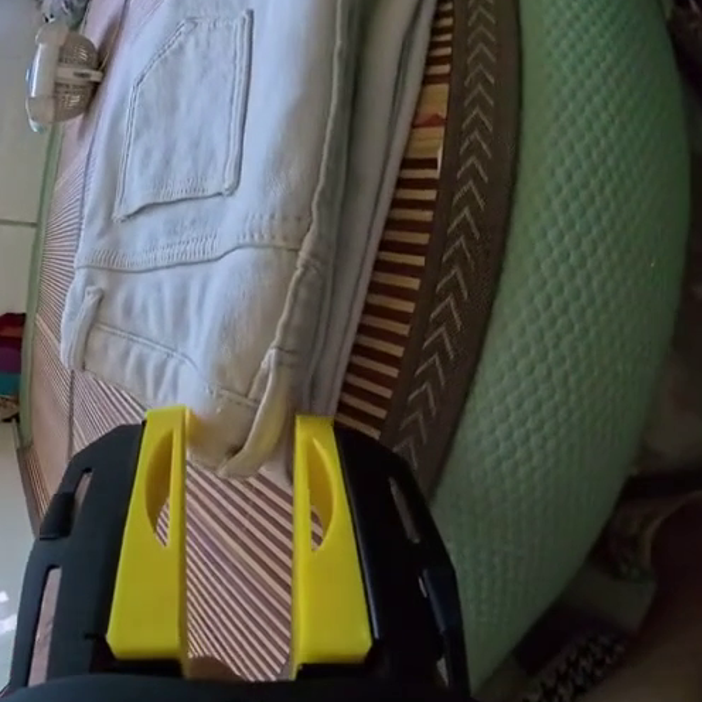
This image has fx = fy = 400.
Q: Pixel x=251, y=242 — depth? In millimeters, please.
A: About 202 mm from the camera.
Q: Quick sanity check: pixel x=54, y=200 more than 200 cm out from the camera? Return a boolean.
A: False
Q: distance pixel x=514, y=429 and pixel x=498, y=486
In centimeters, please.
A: They're about 3.0 cm apart.
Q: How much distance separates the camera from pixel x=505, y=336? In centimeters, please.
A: Approximately 20.1 cm.
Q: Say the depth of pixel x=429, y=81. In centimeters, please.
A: It's about 22.3 cm away.
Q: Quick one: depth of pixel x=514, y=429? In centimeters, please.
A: Roughly 19.6 cm.
